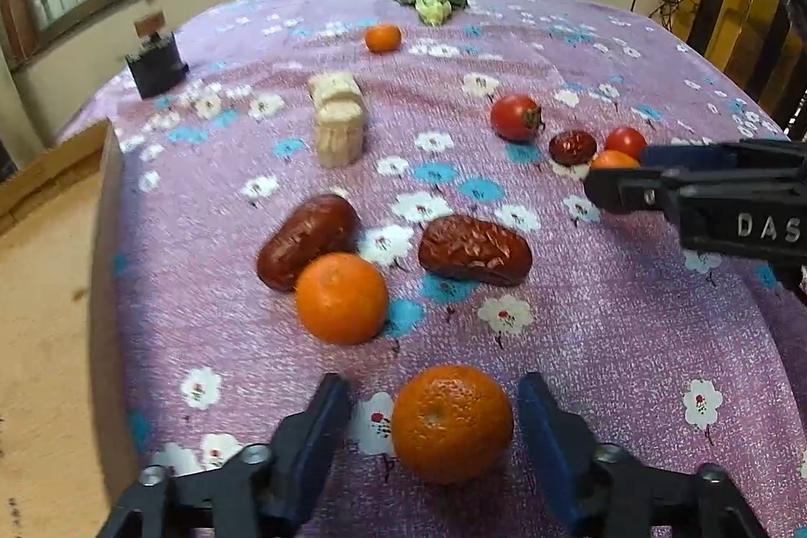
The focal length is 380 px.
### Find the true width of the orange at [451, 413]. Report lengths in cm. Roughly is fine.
3 centimeters

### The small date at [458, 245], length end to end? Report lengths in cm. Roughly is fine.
4 centimeters

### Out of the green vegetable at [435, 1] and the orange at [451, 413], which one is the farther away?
the green vegetable

